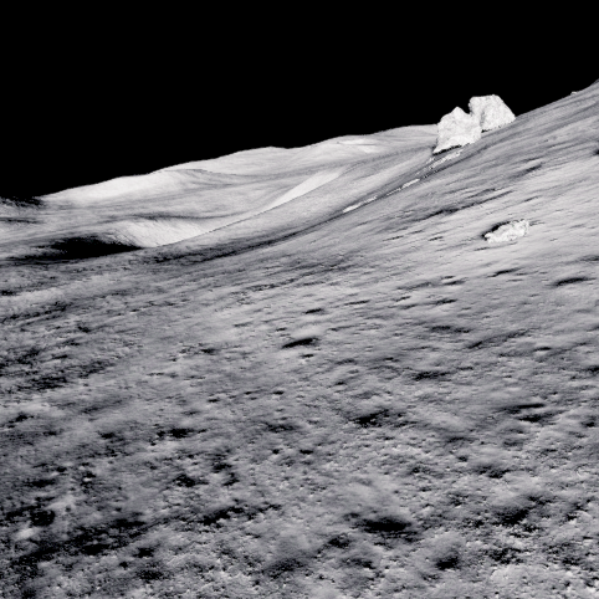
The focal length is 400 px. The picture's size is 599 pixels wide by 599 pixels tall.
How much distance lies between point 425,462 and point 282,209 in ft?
248

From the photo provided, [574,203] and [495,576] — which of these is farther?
[574,203]

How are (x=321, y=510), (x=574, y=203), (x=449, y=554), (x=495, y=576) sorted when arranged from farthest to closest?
(x=574, y=203), (x=321, y=510), (x=449, y=554), (x=495, y=576)

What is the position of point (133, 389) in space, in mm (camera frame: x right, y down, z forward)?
(-6461, 3550, 16148)

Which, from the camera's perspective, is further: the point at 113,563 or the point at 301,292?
the point at 301,292

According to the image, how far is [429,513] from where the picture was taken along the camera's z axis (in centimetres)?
700

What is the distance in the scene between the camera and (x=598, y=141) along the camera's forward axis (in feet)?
90.6

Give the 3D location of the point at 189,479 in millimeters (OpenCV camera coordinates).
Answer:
(-2670, 4418, 9968)

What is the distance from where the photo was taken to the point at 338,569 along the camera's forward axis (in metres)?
6.58

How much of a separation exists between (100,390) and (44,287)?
4653 centimetres

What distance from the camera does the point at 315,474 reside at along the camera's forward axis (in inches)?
347

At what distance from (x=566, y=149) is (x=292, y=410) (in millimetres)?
30370

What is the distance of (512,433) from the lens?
803cm

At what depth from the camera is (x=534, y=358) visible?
10010mm

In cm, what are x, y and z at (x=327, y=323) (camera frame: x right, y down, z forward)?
(121, 102, 1654)

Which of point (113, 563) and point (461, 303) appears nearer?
point (113, 563)

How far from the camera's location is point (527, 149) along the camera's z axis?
3337 centimetres

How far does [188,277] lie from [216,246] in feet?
91.7

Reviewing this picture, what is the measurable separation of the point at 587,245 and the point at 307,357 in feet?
38.2

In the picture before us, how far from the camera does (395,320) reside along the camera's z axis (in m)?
14.8

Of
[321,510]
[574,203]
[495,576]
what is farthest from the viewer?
[574,203]

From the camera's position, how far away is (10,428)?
15.7 metres

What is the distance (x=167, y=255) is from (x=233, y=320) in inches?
1858
